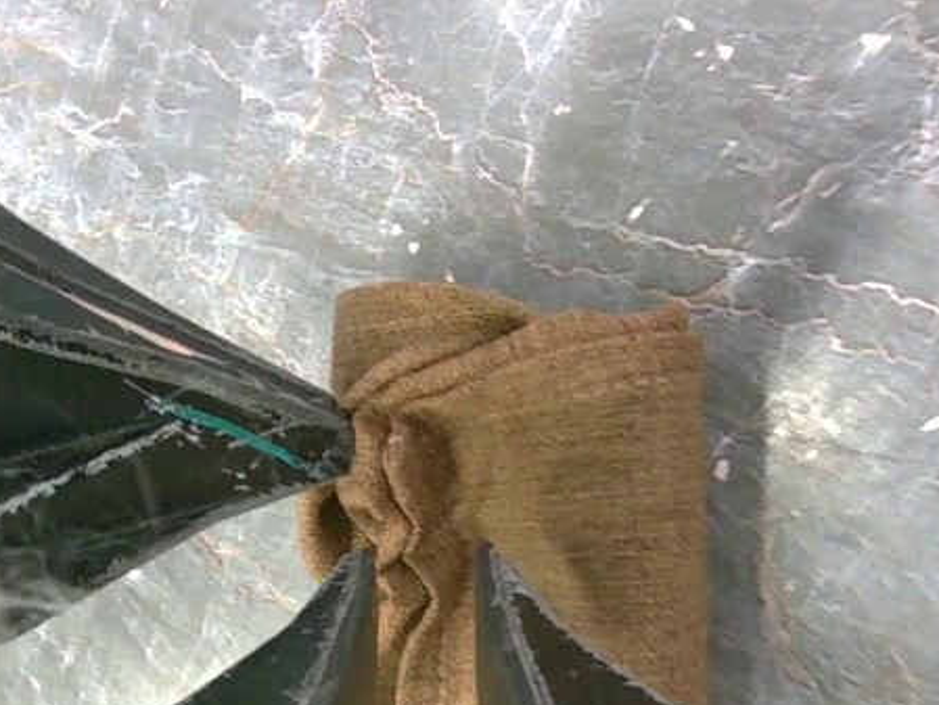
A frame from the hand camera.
approach-axis distance from the fingertips to the brown cloth near (528,415) (cm): 2.7
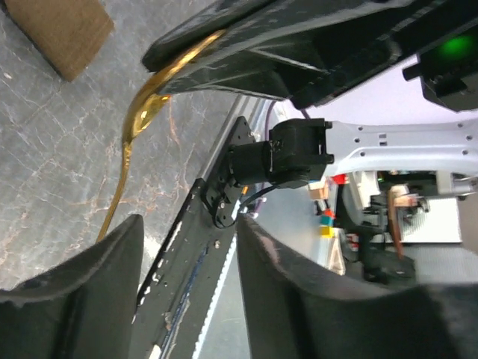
approach-axis distance from the fingertips to the gold spoon near (149,102) (cm): 1.7
